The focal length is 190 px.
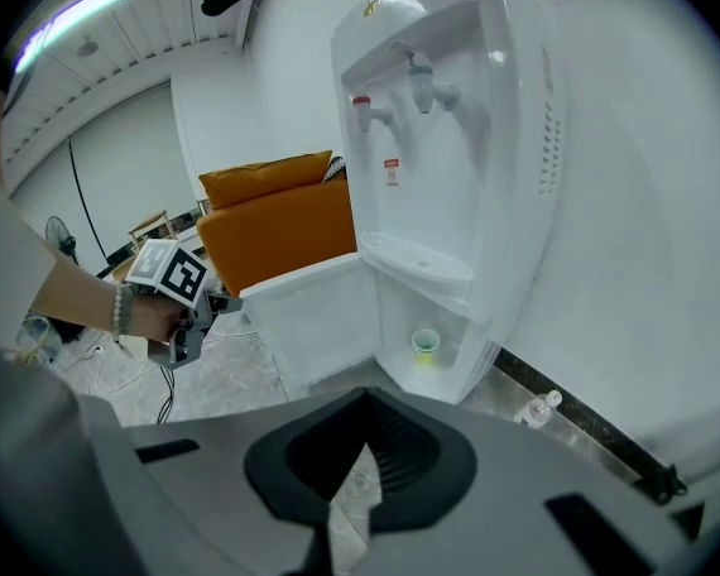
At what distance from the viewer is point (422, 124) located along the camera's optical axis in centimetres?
19.5

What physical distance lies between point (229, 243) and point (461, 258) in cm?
75.5

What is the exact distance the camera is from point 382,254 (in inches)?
11.39

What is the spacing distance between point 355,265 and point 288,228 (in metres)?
0.467

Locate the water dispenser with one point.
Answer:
(461, 130)

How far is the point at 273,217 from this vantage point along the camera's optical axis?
0.686 metres

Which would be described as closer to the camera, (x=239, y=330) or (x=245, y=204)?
(x=245, y=204)

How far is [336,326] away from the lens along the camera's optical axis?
46.9 centimetres

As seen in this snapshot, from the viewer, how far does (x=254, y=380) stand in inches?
23.74

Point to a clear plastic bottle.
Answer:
[541, 411]

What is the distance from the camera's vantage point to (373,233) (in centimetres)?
37.4

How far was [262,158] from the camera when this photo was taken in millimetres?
2112

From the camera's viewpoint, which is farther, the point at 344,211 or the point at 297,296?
the point at 344,211

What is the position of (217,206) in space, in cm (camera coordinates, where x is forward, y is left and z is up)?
(58.1, 52.1, 30.2)

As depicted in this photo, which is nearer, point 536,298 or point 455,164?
point 455,164

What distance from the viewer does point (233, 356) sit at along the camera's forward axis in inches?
27.80

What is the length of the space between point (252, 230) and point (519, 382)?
3.527 ft

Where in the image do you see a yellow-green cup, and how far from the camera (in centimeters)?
[427,344], 49.1 centimeters

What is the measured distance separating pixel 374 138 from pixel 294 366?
1.729 ft

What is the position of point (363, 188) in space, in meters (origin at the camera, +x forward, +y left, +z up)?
(0.333, -0.005, 0.185)
